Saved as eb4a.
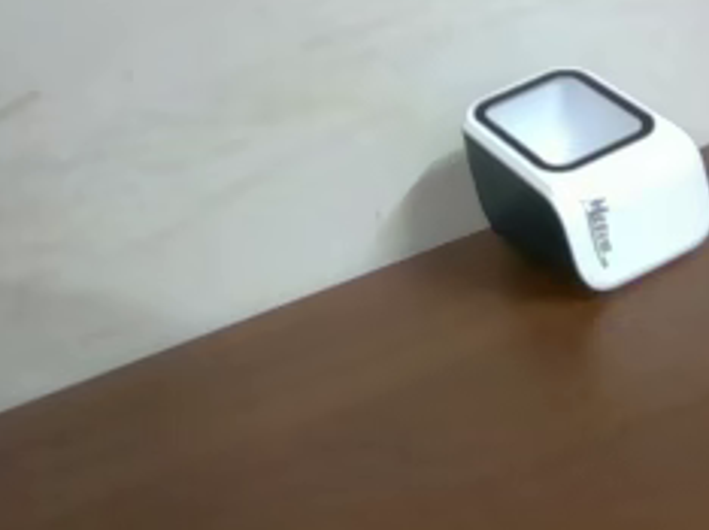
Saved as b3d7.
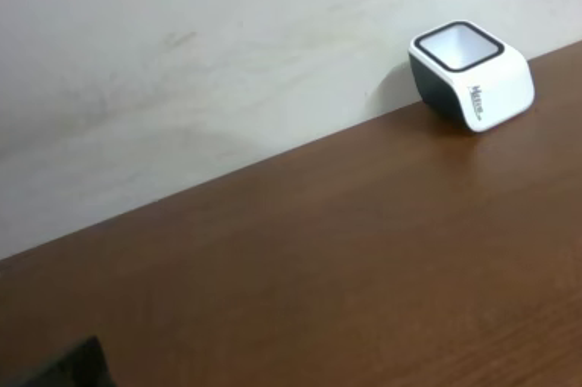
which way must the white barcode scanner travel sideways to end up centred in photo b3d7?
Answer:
left
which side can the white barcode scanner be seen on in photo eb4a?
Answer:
right
